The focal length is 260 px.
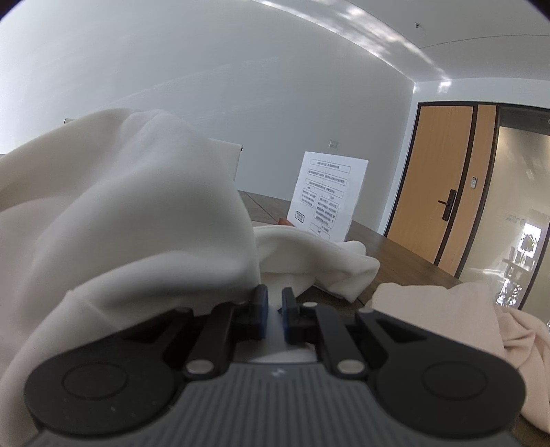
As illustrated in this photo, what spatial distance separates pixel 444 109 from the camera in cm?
230.6

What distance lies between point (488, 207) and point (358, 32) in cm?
229.8

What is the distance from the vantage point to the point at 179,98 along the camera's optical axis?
1.992m

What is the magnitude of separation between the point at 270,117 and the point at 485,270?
254.8cm

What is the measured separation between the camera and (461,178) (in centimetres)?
212.9

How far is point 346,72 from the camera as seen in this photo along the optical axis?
7.874 ft

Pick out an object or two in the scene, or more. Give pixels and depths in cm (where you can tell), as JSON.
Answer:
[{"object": "pale pink garment", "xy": [447, 316]}, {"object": "printed sheet", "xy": [327, 196], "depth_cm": 55.6}]

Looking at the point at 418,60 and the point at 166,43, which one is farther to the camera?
the point at 418,60

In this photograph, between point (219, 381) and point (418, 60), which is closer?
point (219, 381)

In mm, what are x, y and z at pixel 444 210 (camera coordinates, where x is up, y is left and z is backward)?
(259, -1774, -2314)

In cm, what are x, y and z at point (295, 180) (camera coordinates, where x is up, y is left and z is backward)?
(56.4, -18.1, -262.2)

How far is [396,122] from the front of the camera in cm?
282.6

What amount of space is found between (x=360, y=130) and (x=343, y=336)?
304.5cm

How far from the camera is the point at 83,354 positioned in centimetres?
5.1

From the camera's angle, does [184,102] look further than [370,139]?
No

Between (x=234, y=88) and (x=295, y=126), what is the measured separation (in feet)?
2.356

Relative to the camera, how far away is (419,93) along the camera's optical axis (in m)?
2.665

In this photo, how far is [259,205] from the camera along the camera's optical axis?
2.788 feet
